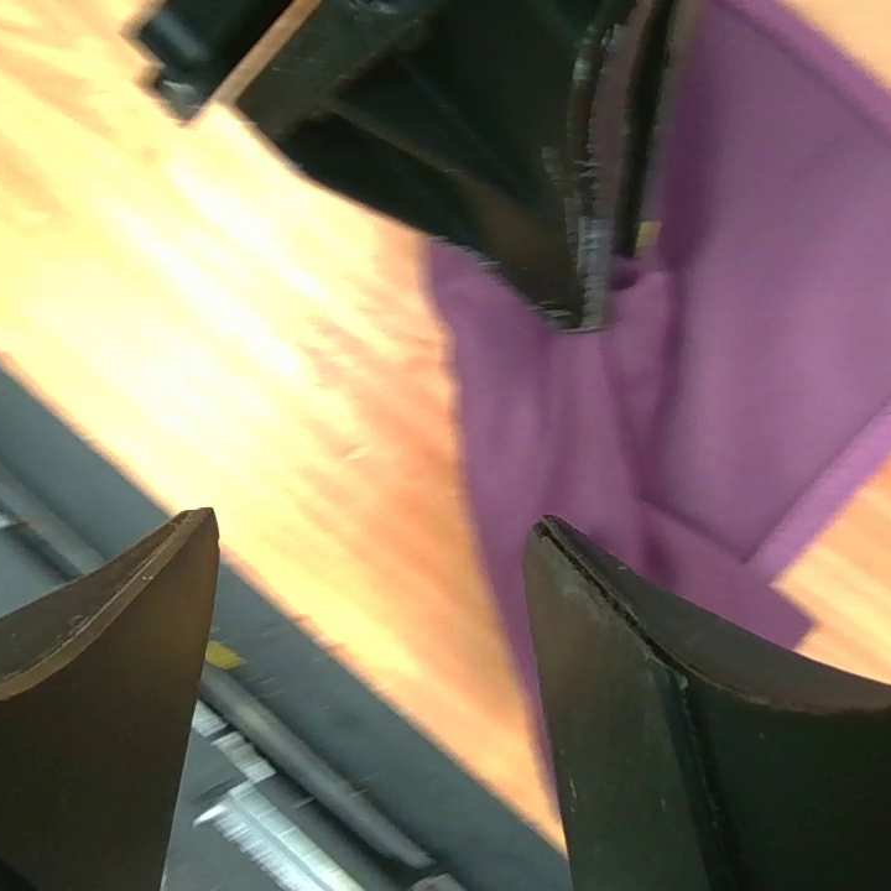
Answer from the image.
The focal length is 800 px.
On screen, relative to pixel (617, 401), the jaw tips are lower.
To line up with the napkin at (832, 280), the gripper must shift right.
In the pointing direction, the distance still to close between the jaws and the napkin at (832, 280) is 66 millimetres.
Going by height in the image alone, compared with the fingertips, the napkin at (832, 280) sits higher.
